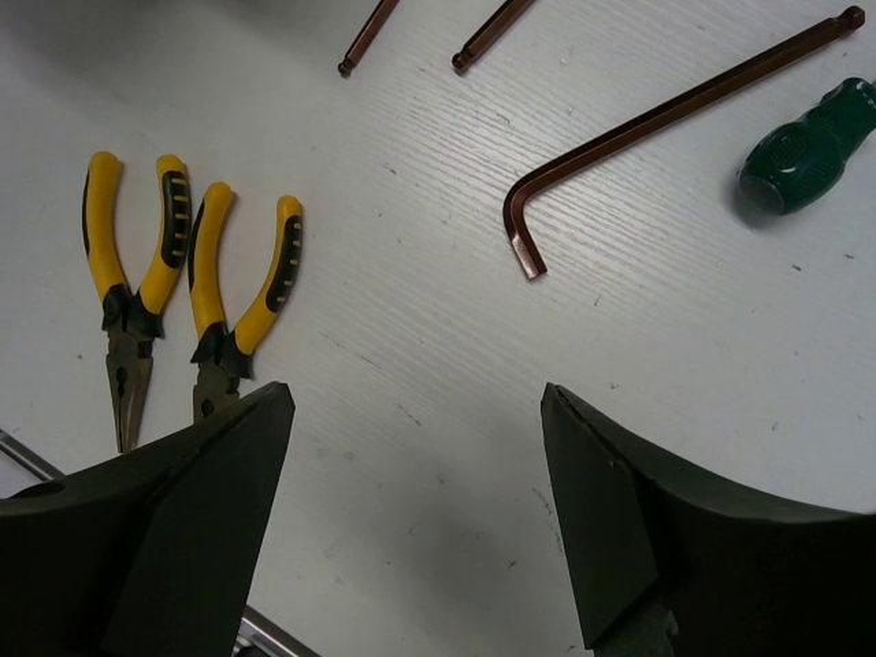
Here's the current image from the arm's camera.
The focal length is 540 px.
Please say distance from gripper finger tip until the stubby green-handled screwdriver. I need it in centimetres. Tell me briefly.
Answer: 18.9 cm, roughly.
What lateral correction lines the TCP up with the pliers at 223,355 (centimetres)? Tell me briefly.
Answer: Close to 10.7 cm left.
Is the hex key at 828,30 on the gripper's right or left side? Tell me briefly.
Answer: Right for the hex key at 828,30.
